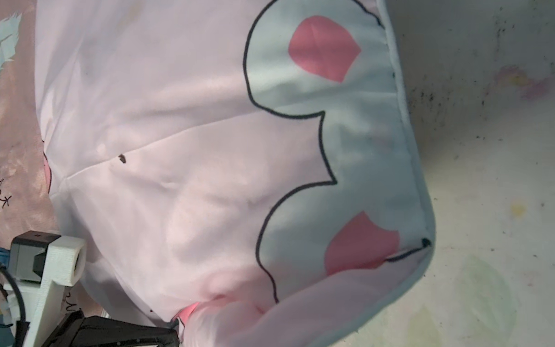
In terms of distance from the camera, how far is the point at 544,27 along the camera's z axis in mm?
204

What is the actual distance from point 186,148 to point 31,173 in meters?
0.348

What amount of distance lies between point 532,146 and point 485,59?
56 millimetres

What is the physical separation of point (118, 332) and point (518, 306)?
26.7 centimetres

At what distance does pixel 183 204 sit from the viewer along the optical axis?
0.160 m

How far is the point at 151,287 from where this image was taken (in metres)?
0.195

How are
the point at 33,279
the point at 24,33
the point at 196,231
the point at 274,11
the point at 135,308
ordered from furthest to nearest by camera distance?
the point at 24,33 → the point at 135,308 → the point at 33,279 → the point at 196,231 → the point at 274,11

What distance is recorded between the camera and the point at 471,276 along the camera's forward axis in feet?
0.698

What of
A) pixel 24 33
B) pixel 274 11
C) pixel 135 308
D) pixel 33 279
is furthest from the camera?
pixel 24 33

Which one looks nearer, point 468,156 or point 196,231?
point 196,231

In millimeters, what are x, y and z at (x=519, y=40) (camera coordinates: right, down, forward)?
(139, -71, 209)

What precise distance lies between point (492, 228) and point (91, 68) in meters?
0.282

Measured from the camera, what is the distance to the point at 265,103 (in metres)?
0.133

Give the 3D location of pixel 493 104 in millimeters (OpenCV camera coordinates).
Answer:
(129, -38, 213)

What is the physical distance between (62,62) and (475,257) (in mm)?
326

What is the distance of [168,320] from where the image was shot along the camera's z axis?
212 mm

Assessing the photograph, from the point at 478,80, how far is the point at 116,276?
0.916 ft

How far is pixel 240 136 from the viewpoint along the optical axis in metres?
0.138

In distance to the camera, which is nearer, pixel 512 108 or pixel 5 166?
pixel 512 108

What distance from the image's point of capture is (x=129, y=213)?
0.639 feet

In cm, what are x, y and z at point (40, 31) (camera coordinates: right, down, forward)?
(-20.6, -11.5, 25.1)

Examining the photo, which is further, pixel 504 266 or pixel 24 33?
pixel 24 33

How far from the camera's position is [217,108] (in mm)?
144
